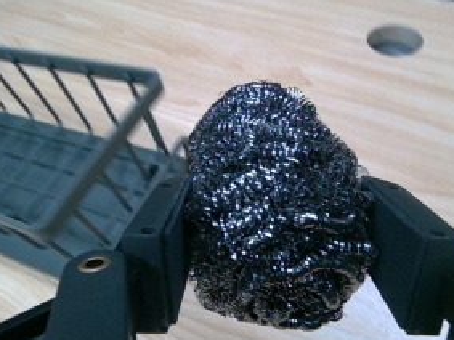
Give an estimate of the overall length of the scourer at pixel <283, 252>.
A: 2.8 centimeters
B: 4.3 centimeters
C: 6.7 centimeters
C
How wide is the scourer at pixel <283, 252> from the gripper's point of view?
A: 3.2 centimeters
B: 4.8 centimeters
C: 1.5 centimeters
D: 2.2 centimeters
B
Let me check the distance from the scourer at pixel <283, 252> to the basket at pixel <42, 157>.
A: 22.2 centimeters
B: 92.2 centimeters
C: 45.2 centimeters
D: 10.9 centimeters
A
